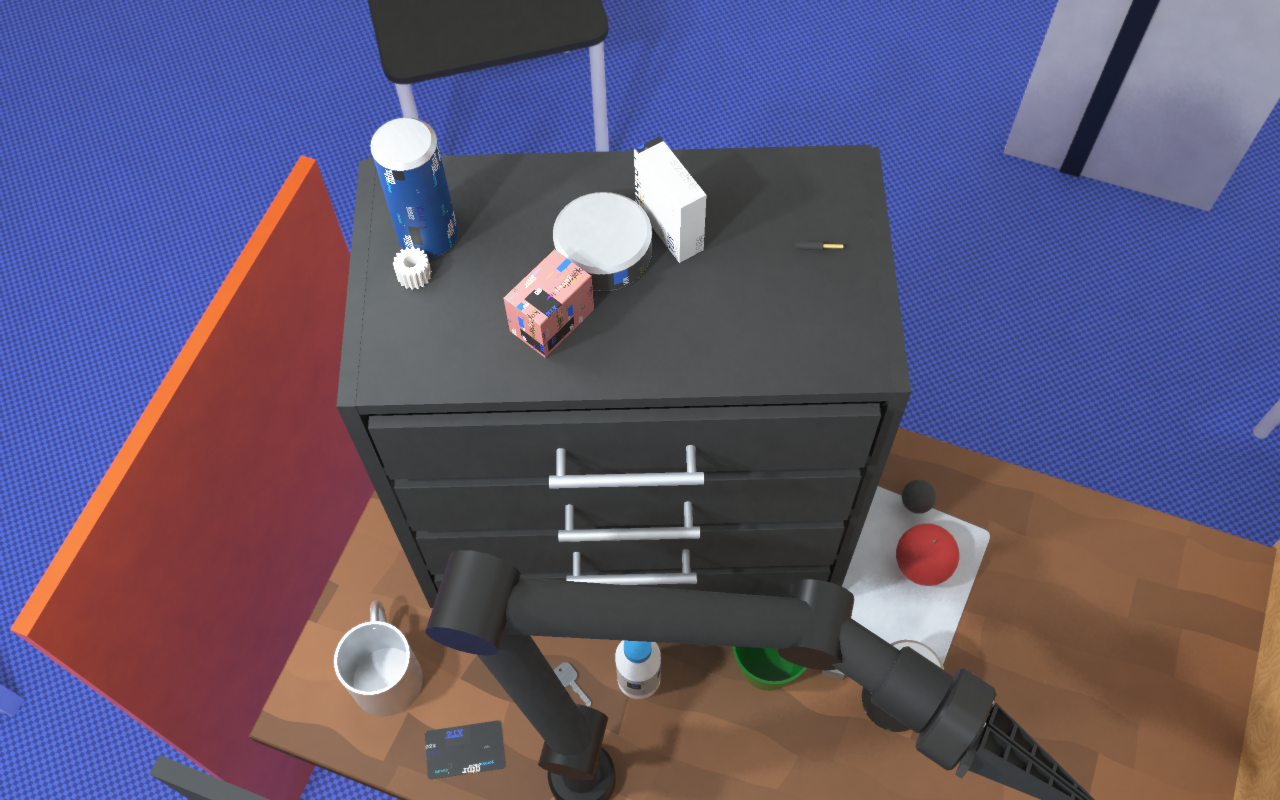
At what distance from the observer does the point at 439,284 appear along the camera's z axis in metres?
1.167

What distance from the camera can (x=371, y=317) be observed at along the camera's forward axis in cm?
115.2

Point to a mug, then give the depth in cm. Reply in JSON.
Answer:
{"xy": [378, 666], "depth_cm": 153.4}

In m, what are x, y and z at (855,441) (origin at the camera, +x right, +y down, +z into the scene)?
(0.187, 0.036, 1.166)

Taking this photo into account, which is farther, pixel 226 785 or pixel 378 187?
pixel 226 785

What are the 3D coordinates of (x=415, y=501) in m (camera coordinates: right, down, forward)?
(-0.211, 0.095, 1.261)

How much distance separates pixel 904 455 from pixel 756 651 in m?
0.314

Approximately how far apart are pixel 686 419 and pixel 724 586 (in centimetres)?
41.7

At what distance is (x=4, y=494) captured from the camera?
2.637 m

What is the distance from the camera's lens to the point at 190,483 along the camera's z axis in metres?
1.610

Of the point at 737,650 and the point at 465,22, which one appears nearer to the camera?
the point at 737,650

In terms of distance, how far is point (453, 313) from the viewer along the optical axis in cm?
115.3

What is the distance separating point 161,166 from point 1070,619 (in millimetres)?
2270

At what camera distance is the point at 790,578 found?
4.828ft

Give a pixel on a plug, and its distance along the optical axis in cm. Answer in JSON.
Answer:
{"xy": [817, 245], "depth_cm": 117.2}

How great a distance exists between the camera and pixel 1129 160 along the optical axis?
286.2 centimetres

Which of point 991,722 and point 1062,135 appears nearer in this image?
point 991,722

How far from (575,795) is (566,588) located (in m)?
0.507

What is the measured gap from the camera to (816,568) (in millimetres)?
1455
